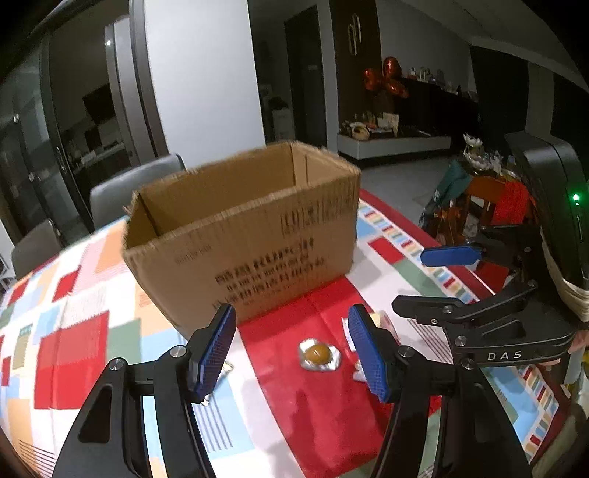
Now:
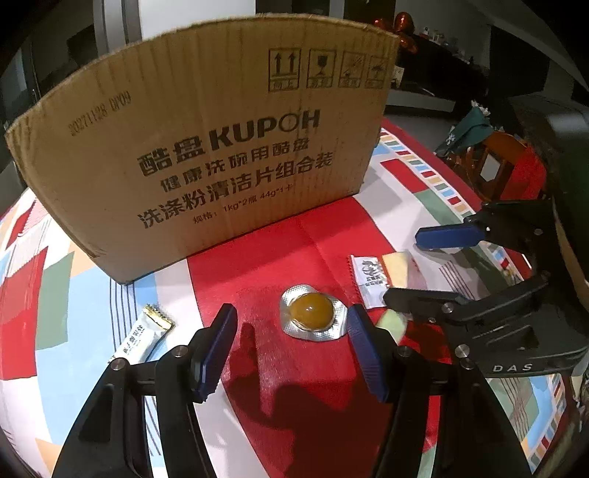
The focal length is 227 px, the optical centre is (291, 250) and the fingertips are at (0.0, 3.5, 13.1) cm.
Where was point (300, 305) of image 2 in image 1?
[310, 350]
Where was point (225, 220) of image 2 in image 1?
[262, 303]
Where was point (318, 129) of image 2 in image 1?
[314, 247]
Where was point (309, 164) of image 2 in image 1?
[311, 267]
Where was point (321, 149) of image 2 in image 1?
[317, 257]
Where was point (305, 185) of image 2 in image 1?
[310, 277]
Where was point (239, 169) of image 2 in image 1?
[269, 276]
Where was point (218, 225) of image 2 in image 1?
[257, 306]
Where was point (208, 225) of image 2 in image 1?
[252, 306]
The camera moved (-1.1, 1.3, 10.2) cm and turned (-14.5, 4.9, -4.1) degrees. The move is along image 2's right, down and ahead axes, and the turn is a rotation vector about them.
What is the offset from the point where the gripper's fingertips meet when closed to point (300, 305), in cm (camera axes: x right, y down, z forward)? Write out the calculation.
Same point in image 1: (310, 350)
Lens distortion: too large to triangulate
Depth by eye ≈ 13.5 cm
Right of the camera = (x − centre x) × depth / focal length = (300 − 291) × 13.5 / 227 = 0.5 cm
Down from the camera = (y − centre y) × depth / focal length = (305 − 250) × 13.5 / 227 = 3.3 cm
Offset = (right, down, depth) − fingertips = (0.5, 3.3, 13.5) − (0.0, 3.5, 13.1) = (0.5, -0.2, 0.4) cm
Would the fingertips close on that exact spot? yes
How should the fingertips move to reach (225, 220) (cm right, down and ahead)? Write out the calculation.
Same point in image 1: (262, 303)
Lens distortion: too large to triangulate
Depth by eye ≈ 15.1 cm
Right of the camera ≈ -4.6 cm
Down from the camera ≈ -2.0 cm
Offset = (right, down, depth) − fingertips = (-4.6, -2.0, 15.1) − (0.0, 3.5, 13.1) = (-4.6, -5.5, 2.0) cm
Would the fingertips close on that exact spot? no
